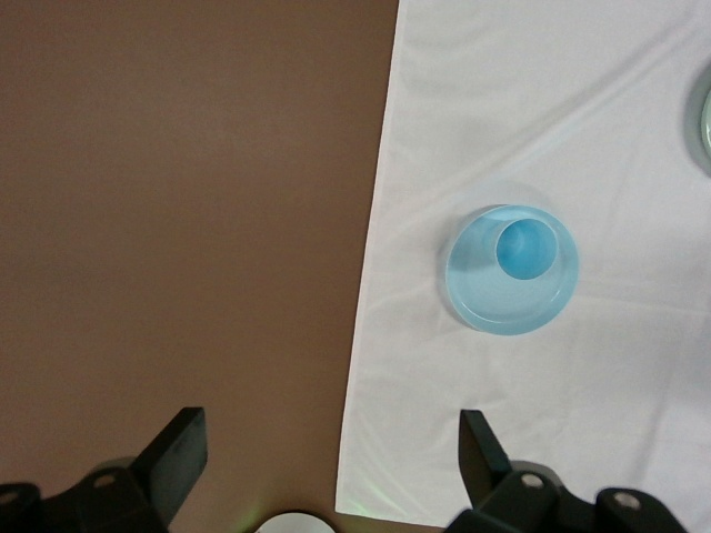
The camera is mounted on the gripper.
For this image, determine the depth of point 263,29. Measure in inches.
21.2 in
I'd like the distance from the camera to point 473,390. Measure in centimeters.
64.0 cm
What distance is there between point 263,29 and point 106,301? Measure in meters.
0.429 m
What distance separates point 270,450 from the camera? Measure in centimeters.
66.0 cm
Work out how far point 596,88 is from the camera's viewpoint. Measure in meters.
0.556 m
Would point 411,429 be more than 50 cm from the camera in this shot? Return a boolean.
True
